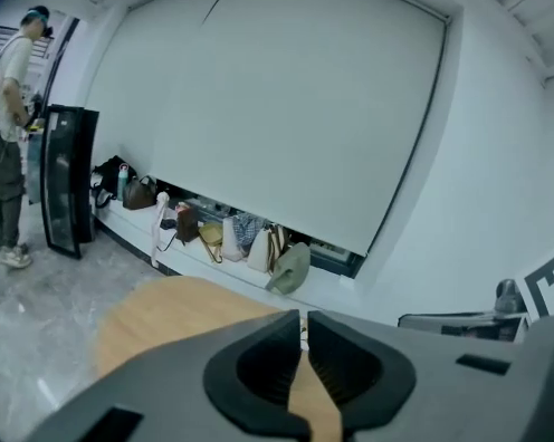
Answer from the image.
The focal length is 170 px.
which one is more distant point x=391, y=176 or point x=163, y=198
Point x=163, y=198.
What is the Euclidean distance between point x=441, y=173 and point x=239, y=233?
111.2 cm.
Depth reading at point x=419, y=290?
75.0 cm.
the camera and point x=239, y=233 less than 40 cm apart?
No.
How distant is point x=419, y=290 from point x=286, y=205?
98.3 cm.
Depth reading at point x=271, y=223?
105.7 cm.
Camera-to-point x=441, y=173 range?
59.7 cm.
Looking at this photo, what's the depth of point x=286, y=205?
101.9 cm.
